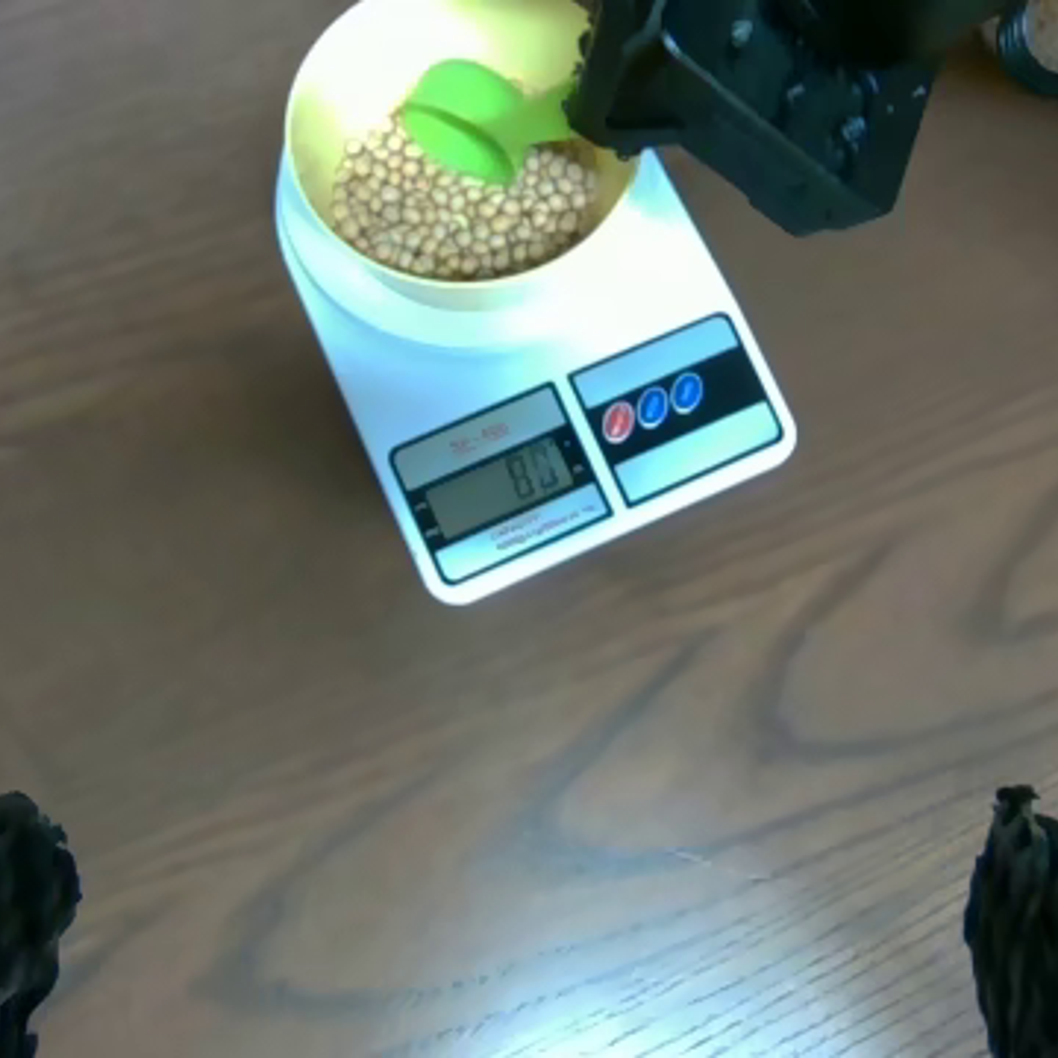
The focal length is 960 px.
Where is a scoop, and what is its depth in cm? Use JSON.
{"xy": [474, 121], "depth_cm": 30.9}
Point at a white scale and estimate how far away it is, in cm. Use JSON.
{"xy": [565, 409], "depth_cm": 35.6}
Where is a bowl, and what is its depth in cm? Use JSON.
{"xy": [518, 54], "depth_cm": 34.6}
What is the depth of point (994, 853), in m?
0.094
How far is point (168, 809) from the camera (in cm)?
33.9
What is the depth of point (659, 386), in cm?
36.0
